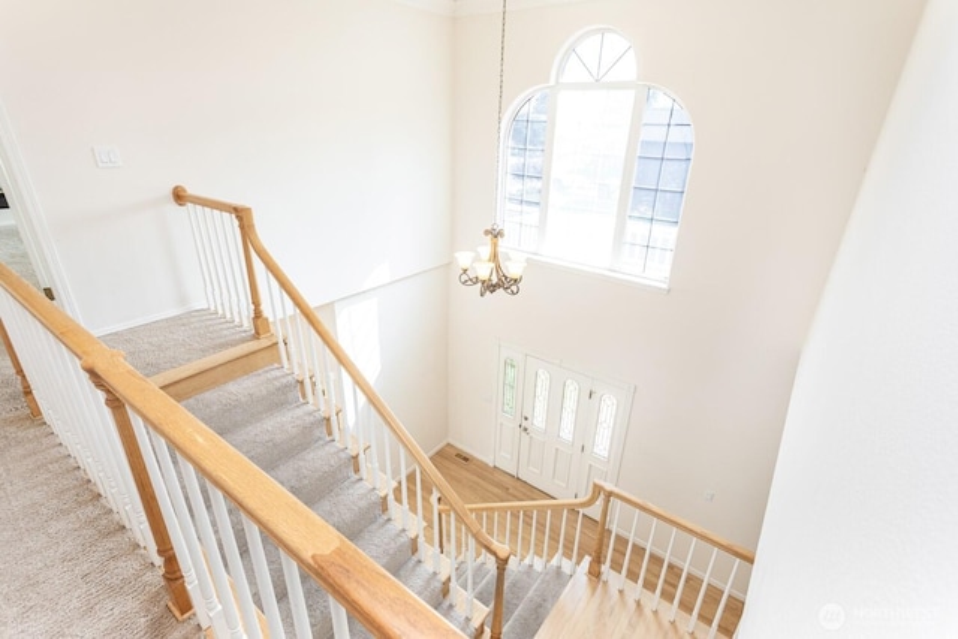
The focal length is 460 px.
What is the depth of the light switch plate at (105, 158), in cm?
290.4
